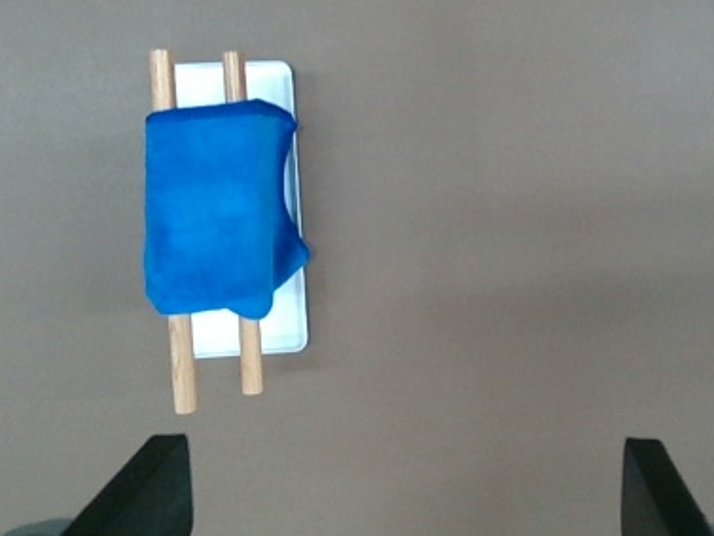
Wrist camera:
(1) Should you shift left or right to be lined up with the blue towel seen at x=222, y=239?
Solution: Left.
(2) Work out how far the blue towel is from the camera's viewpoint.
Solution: 484 millimeters.
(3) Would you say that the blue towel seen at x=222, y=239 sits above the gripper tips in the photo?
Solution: Yes.
